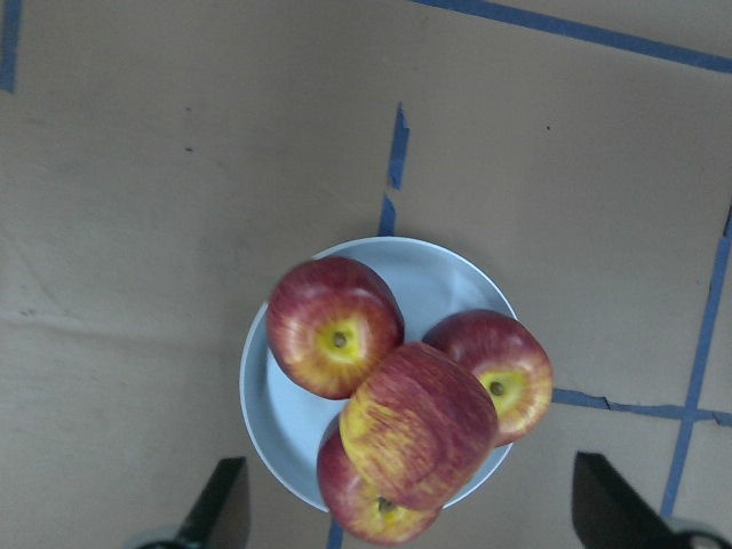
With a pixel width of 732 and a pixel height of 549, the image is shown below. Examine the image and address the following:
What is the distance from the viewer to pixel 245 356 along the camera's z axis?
1.052 ft

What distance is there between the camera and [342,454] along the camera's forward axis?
11.45 inches

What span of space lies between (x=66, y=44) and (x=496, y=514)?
0.407 metres

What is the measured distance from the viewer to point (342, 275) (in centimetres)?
27.7

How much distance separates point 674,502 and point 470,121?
0.308 metres

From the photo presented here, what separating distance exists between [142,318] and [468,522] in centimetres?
25.8

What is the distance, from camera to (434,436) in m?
0.232

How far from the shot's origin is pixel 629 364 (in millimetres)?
366

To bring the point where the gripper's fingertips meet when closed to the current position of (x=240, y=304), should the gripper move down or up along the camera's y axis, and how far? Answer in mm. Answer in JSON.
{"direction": "up", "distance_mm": 39}

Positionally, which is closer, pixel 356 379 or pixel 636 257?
pixel 356 379

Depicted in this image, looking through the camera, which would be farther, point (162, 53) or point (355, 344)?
point (162, 53)

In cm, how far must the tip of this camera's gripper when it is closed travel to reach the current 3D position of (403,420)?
7.8

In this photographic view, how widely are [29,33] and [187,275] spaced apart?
166 mm

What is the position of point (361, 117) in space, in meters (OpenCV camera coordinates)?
(-0.004, -0.097, 0.330)

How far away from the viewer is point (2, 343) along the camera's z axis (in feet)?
1.068

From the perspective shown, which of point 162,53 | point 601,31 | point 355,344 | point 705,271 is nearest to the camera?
point 355,344

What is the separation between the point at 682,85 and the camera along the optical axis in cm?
34.5

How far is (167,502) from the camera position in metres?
0.347

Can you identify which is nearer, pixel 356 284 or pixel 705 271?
pixel 356 284

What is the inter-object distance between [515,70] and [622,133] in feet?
0.270

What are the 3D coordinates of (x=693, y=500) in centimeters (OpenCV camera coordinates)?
(23.6, 16.4, 38.3)

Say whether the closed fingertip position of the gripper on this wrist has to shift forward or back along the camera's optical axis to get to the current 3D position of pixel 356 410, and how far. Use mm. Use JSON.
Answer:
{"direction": "forward", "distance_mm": 87}

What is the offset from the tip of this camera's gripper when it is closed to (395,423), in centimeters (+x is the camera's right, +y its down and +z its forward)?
(0.0, 1.0, 8.0)

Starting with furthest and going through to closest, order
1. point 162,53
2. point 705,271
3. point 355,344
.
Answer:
1. point 705,271
2. point 162,53
3. point 355,344

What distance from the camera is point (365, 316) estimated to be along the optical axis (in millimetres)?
272

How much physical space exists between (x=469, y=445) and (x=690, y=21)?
1.014ft

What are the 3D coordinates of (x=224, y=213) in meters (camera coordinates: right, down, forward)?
(-0.089, -0.038, 0.329)
